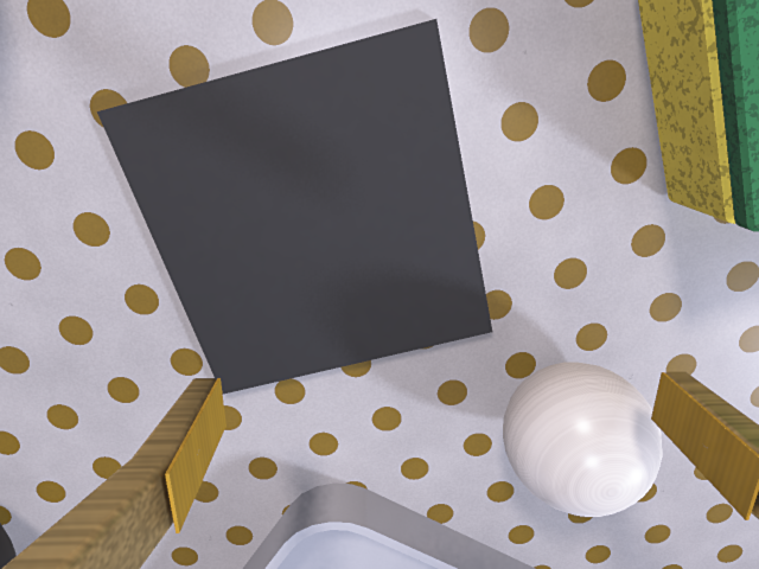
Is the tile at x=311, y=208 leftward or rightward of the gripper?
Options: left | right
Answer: left
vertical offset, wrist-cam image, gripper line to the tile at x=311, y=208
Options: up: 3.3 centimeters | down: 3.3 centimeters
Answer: up: 3.3 centimeters
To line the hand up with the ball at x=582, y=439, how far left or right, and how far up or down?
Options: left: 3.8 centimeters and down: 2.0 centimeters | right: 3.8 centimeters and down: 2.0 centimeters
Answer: right: 3.8 centimeters and down: 2.0 centimeters
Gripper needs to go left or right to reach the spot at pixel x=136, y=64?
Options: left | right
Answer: left
